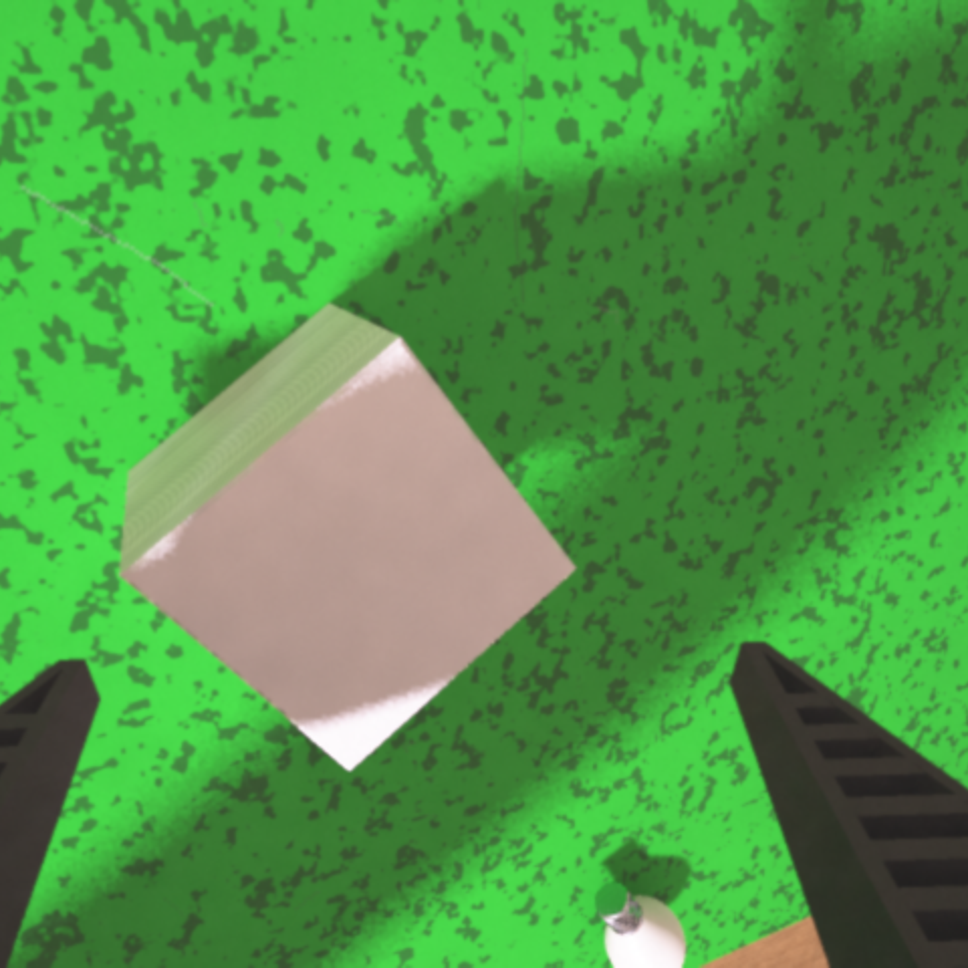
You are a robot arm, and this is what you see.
Relative to the gripper, is the bulb seen at (640, 930) on the left?
no
Relative to the gripper, is the cube seen at (335, 535) on the left?
yes
Relative to the gripper, is the spot at (170, 934) on the left?
yes
Relative to the gripper, is the spot at (295, 525) on the left?
yes
What's the remaining forward stroke to the bulb seen at (640, 930)? In metres, please. Round it.
0.04 m.
How far in the gripper's pointing direction does the cube seen at (335, 535) lie beyond the fingertips? In metres, please. Round it.
Something like 0.02 m.
depth from camera for the spot at (390, 238)
In metres, please. Round it.
Around 0.17 m.
0.027 m forward along the gripper axis — would that still leave it short of the spot at (295, 525)?
no
